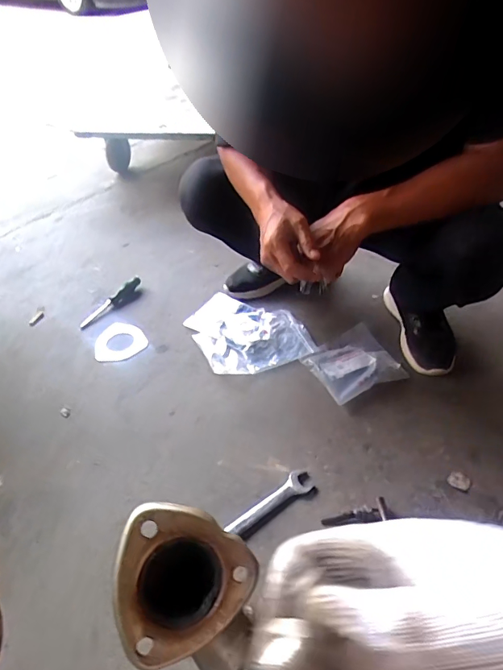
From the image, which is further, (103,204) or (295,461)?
(103,204)

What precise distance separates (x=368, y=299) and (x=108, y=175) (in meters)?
1.20

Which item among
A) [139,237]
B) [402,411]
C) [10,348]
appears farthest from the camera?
[139,237]

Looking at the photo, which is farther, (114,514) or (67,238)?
(67,238)

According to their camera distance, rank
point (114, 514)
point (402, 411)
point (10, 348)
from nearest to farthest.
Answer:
point (114, 514) → point (402, 411) → point (10, 348)

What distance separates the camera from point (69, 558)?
2.199 ft

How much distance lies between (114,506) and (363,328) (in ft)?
1.95

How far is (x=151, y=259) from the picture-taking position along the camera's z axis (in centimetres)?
125.7

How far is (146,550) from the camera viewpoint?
35.0 cm

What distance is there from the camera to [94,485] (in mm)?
744

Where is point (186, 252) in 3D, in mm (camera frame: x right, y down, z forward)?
(-181, -231, 1255)

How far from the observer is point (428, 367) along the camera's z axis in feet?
2.95

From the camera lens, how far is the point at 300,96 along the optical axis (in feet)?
2.14

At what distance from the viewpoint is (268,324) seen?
3.260 feet

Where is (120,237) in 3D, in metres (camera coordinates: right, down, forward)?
(-0.396, -0.296, 1.356)

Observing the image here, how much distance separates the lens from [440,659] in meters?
0.13

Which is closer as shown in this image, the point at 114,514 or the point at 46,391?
the point at 114,514

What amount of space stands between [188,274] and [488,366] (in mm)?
738

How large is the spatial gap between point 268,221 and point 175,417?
0.41m

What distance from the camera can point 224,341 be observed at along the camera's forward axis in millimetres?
963

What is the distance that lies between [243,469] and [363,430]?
22.1 cm

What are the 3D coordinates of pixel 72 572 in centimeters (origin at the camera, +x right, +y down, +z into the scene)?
(-26.1, 34.7, 65.7)

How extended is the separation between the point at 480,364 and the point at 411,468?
29.5cm
